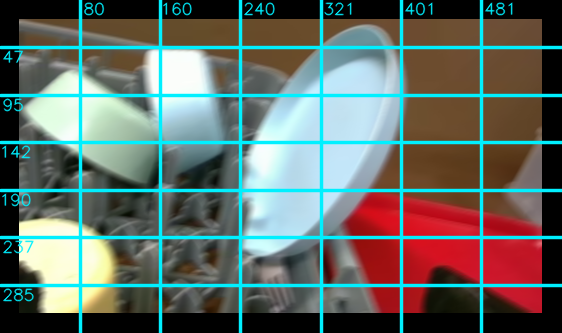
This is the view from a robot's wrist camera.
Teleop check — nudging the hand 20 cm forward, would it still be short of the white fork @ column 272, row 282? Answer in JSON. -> {"estimate": false}
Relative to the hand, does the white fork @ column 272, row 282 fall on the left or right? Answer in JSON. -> {"estimate": "right"}
